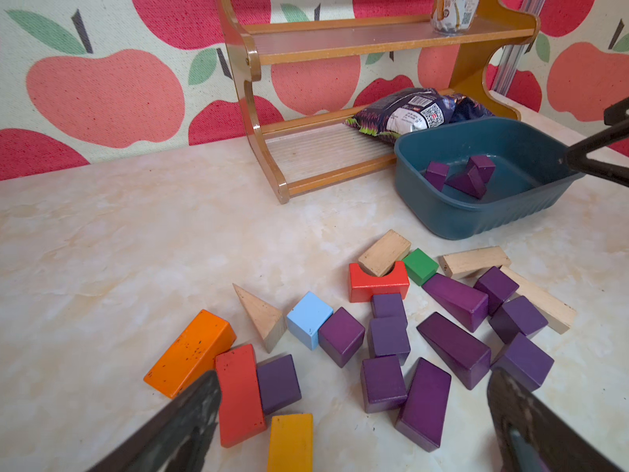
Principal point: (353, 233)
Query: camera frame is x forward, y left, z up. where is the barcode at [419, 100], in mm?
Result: (426, -112, 195)
